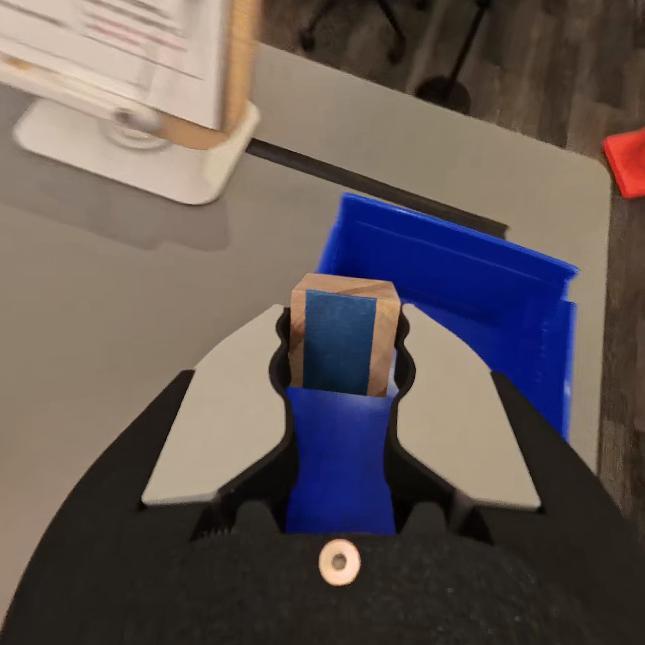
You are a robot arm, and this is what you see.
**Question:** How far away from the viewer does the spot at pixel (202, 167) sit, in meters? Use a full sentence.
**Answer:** From the lens, the spot at pixel (202, 167) is about 0.40 m away.

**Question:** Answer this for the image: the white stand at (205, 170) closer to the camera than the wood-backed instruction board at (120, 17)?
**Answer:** nope

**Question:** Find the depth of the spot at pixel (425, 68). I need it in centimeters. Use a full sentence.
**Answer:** The distance between the lens and the spot at pixel (425, 68) is 151 cm.

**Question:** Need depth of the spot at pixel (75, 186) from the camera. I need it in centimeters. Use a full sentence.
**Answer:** The range from the camera to the spot at pixel (75, 186) is 38 cm.

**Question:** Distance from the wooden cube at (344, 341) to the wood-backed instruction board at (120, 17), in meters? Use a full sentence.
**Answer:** Taking depth into account, the wood-backed instruction board at (120, 17) and the wooden cube at (344, 341) are 0.26 m apart.

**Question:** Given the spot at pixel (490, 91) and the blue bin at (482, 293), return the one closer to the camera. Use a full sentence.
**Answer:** Looking at the spot at pixel (490, 91) and the blue bin at (482, 293), the camera sits closer to the blue bin at (482, 293).

